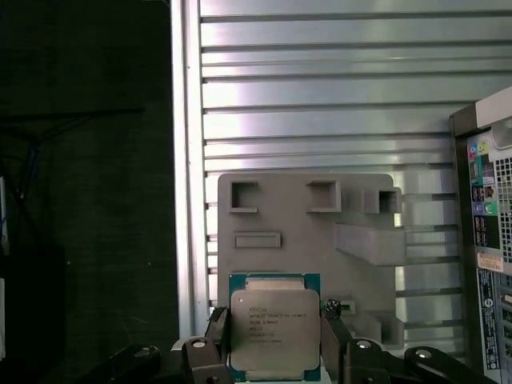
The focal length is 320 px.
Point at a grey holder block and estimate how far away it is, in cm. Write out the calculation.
Location: (381, 247)
Edges: (368, 262), (371, 227)
Apparent span = sqrt((371 - 368)^2 + (262 - 227)^2) = 35 px
Real span: about 2.8 cm
Distance = focal length * real span / apparent span = 320 * 2.8 / 35 = 25.6 cm
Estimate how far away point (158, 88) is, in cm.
124.8
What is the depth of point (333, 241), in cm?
38.8
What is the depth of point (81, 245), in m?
1.218
